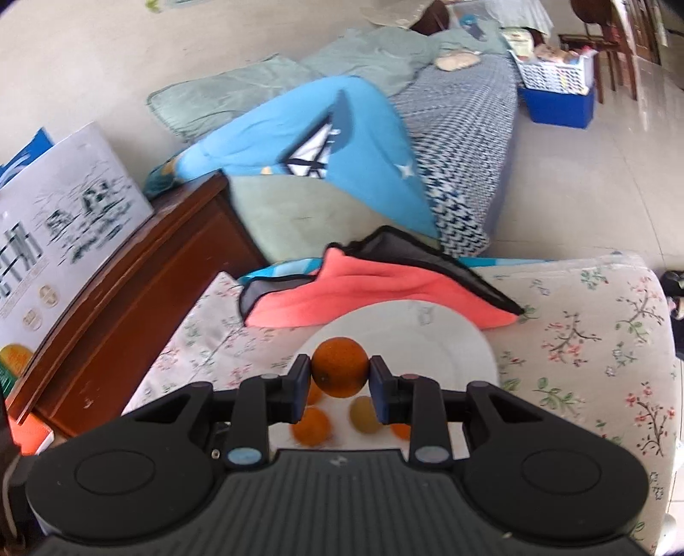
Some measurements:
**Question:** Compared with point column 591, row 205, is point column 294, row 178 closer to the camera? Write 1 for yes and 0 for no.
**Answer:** 1

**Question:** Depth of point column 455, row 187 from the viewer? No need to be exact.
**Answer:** 0.42 meters

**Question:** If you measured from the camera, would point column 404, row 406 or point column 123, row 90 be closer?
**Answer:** point column 404, row 406

